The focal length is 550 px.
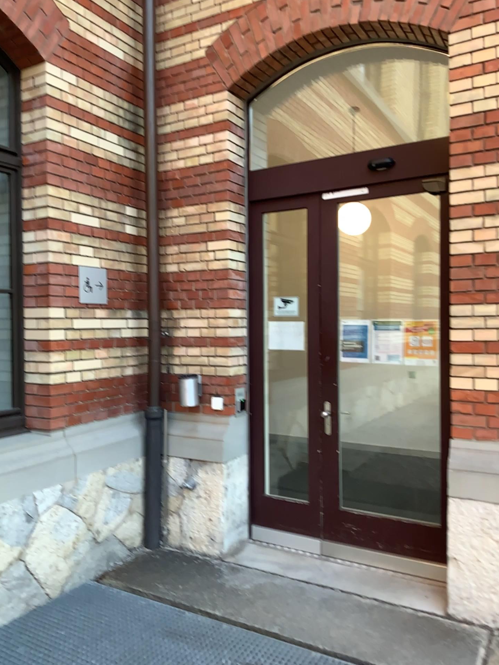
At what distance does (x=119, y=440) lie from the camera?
4.00m

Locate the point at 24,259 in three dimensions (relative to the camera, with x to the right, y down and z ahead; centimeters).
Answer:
(-143, -47, 353)

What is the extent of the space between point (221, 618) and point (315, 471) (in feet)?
3.95

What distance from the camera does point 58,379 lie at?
11.8 feet

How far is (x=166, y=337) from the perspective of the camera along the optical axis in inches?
166

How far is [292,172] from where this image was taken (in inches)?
158

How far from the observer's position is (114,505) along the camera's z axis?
3.95 metres

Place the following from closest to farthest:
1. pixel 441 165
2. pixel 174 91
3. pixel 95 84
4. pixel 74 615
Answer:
1. pixel 74 615
2. pixel 441 165
3. pixel 95 84
4. pixel 174 91

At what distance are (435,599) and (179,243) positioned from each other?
2.89 metres

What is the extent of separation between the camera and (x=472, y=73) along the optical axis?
10.1 feet

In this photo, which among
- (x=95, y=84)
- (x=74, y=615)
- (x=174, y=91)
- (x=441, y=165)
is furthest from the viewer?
(x=174, y=91)

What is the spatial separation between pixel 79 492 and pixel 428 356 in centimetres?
244

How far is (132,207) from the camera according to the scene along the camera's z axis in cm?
423

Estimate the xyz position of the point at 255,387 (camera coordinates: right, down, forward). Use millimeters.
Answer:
(45, 420, 4225)

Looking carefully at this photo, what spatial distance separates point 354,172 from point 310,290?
859 millimetres

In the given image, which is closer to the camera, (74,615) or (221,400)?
(74,615)

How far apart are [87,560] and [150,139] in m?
3.05

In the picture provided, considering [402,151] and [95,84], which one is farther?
[95,84]

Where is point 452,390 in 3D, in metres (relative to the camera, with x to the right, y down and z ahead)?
(1.16, 0.33, 3.19)

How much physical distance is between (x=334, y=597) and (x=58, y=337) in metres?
2.33

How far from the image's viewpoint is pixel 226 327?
4.00 metres

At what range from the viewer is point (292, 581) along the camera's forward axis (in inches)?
137
